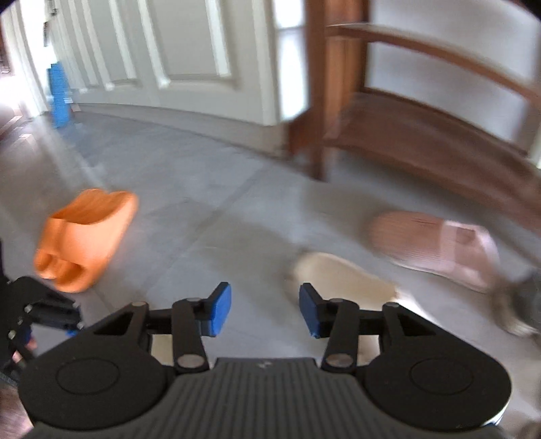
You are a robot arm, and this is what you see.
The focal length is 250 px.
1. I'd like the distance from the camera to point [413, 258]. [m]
0.320 m
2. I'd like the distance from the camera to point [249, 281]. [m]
0.340 m
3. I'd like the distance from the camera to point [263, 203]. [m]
0.434 m
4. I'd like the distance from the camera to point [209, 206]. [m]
0.441 m
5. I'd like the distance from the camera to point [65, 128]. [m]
0.994 m
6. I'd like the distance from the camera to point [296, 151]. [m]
0.527 m
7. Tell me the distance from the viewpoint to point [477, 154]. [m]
0.340 m
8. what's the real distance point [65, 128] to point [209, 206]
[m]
1.293 m
